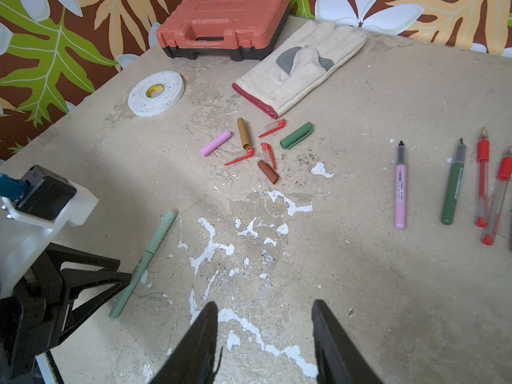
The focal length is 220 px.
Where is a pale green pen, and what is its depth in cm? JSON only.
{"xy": [168, 219], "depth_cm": 30.4}
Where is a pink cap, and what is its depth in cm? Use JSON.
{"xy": [226, 135], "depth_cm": 35.9}
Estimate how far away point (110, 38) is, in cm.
53.7
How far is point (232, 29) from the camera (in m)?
0.419
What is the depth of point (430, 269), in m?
0.229
